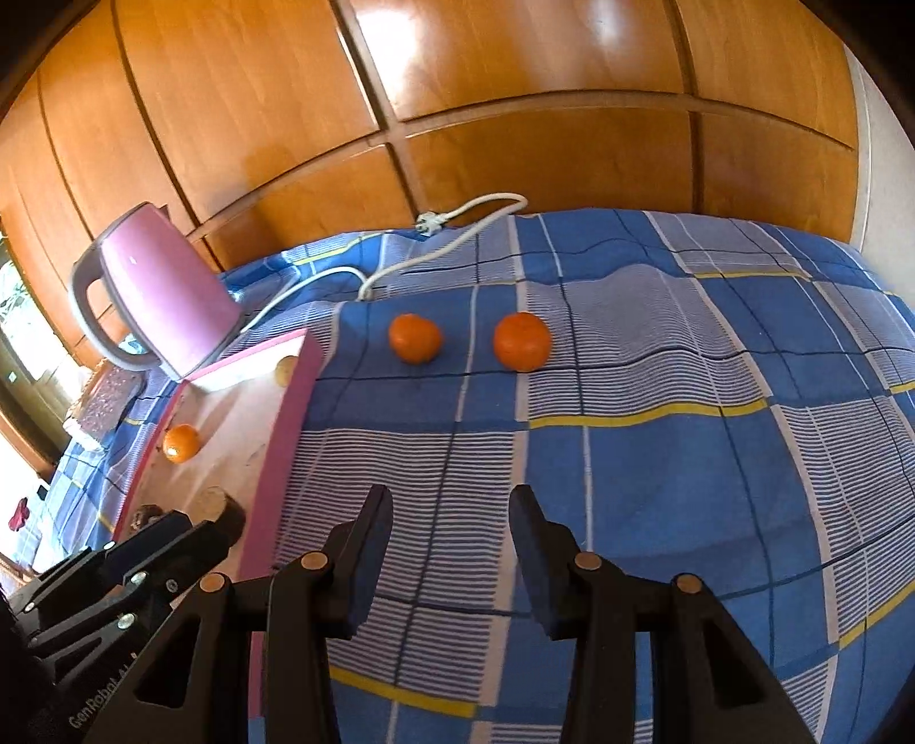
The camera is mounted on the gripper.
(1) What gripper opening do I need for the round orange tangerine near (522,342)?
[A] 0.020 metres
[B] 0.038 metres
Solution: [B]
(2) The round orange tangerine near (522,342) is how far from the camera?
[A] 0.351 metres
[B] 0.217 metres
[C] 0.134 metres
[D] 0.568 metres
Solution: [B]
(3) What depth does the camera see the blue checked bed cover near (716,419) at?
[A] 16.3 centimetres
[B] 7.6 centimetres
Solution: [A]
